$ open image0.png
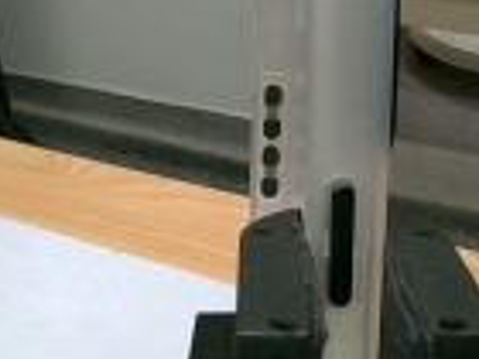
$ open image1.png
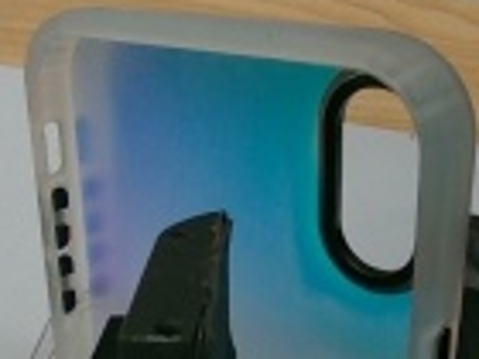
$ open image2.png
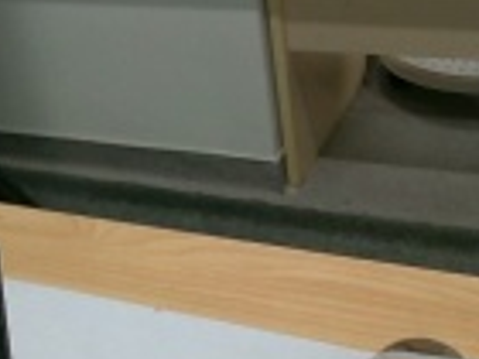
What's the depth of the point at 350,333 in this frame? 41.6 cm
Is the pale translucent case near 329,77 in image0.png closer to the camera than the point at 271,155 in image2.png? yes
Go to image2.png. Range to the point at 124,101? 168.5 cm
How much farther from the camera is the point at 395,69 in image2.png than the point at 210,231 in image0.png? 143.8 cm
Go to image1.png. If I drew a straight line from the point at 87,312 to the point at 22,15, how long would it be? 25.6 cm
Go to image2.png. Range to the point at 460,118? 185.4 cm
